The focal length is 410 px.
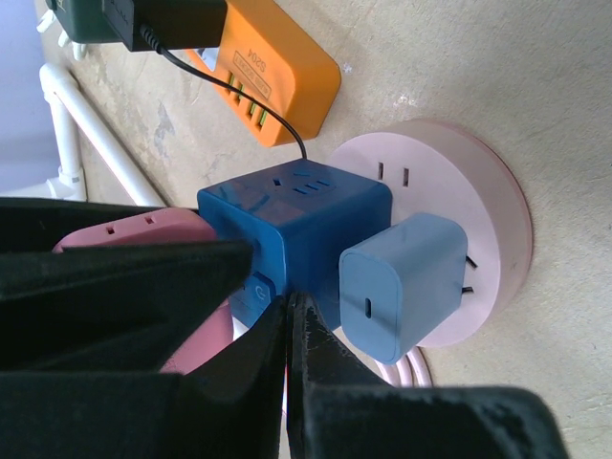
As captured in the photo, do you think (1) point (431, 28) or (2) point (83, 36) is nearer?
(1) point (431, 28)

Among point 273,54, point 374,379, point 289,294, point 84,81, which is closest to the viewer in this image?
point 374,379

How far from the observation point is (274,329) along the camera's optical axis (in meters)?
0.104

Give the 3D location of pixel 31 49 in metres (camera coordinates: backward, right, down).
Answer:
(-0.646, -0.426, -0.279)

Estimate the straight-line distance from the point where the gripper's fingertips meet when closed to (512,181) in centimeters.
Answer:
9.3

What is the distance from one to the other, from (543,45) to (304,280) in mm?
116

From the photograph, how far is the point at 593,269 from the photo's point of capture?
0.487ft

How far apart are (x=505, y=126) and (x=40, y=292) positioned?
16.3 cm

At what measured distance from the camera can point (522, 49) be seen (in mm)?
143

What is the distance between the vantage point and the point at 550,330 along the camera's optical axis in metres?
0.168

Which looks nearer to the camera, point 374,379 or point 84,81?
point 374,379

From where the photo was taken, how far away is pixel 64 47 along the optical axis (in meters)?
0.519

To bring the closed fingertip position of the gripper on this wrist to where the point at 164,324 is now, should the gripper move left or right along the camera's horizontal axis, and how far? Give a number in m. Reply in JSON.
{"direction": "left", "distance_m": 0.042}

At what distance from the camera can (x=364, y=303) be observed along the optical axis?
0.463 feet

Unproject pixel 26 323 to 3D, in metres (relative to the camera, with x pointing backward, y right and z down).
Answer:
(-0.106, -0.072, 0.024)

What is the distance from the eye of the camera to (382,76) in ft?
0.625

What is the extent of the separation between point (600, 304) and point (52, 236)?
0.210m

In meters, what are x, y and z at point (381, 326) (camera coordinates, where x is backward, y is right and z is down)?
(-0.139, 0.026, 0.033)

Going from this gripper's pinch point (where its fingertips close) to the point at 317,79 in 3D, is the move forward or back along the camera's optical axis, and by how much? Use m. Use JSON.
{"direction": "forward", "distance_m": 0.052}

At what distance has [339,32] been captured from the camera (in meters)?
0.201

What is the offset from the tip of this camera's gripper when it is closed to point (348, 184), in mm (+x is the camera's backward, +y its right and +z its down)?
(-22, 21, -44)

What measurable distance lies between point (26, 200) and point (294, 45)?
0.136m

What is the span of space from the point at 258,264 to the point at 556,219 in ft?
0.373

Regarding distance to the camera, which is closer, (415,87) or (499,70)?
(499,70)

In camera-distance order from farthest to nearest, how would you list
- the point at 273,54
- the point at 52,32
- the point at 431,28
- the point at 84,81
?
the point at 52,32
the point at 84,81
the point at 273,54
the point at 431,28

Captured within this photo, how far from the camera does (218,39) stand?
8.70 inches

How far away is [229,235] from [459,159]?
9.2 cm
